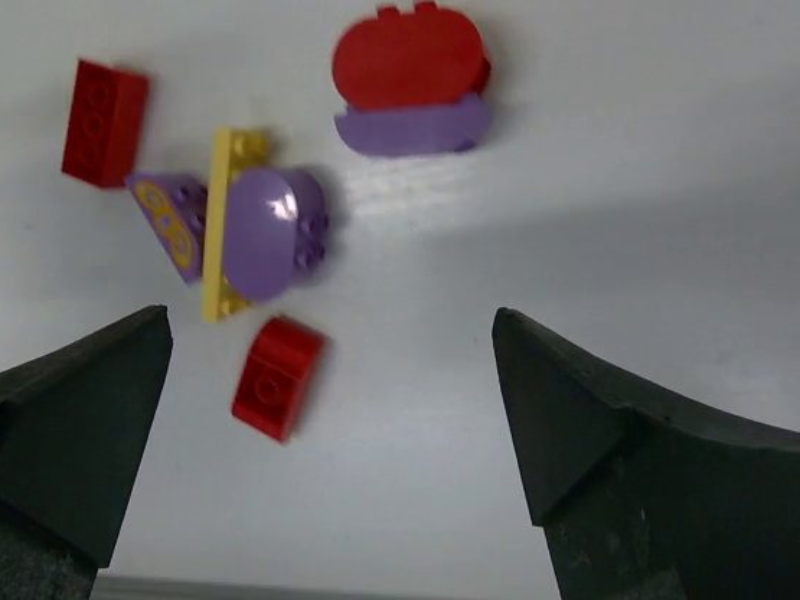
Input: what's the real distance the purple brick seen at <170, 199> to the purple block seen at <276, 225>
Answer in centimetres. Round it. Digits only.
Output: 6
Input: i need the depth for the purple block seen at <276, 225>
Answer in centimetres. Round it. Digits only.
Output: 26
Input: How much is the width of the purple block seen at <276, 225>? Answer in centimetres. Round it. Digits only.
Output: 5
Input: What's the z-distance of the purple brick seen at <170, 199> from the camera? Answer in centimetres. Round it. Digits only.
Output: 28
